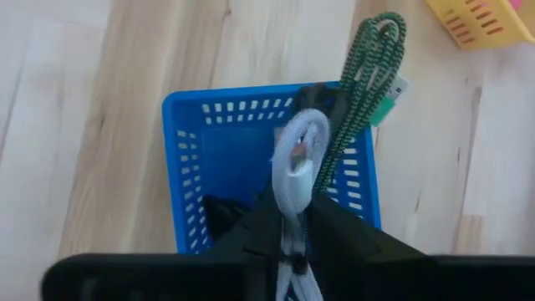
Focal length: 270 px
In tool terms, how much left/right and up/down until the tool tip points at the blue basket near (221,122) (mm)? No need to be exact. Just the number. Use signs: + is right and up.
[-42, 10]

